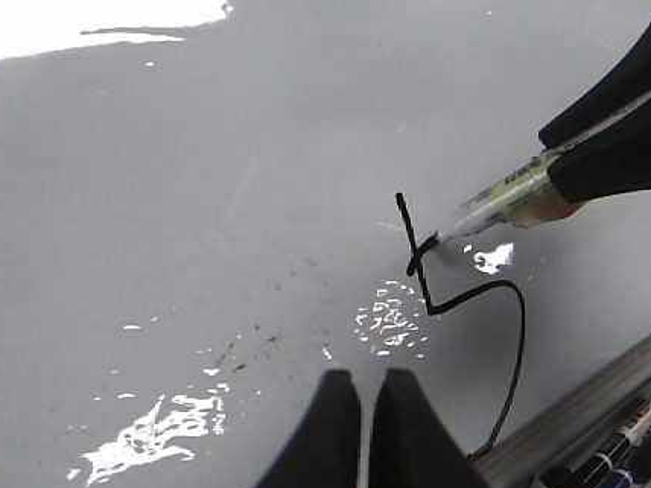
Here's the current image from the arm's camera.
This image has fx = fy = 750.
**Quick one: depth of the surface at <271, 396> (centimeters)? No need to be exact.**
Approx. 29 cm.

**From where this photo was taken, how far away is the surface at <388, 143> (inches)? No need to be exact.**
Approx. 14 in.

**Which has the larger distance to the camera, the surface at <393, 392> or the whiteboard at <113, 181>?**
The whiteboard at <113, 181>.

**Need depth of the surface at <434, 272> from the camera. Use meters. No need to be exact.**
Approx. 0.34 m.

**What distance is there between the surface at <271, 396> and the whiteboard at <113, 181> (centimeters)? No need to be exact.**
Approx. 10 cm.

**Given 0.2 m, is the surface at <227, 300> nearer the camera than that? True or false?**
False.

